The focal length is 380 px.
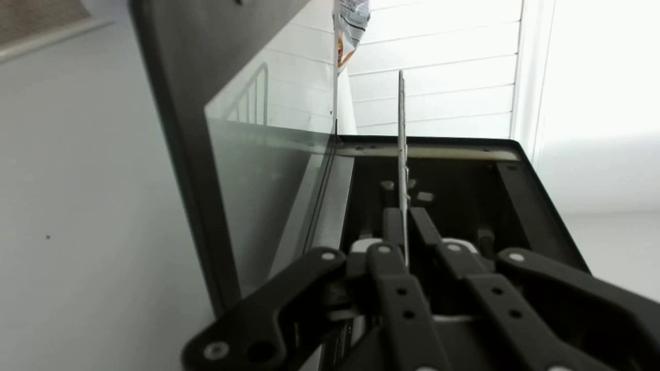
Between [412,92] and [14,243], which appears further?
[412,92]

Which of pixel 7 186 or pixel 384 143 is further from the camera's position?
pixel 384 143

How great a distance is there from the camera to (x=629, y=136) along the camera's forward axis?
1095 mm

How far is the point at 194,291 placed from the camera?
0.177 metres

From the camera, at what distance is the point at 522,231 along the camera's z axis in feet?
0.913

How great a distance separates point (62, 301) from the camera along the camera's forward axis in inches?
4.37

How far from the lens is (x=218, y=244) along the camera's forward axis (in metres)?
0.107

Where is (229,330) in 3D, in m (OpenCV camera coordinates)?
(-0.025, 0.034, 0.090)

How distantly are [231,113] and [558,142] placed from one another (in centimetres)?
123.8

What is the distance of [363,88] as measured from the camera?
3.688ft

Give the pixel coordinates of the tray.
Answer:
[401,118]

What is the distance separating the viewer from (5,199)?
97 mm

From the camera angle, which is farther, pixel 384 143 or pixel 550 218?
pixel 384 143

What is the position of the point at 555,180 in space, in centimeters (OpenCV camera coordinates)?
(70.1, -2.4, 119.1)

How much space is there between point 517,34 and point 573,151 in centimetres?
40.9

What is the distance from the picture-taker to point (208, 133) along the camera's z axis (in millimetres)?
94

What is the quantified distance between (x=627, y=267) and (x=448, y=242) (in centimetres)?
123.8

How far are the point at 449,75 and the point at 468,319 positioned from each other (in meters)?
1.070
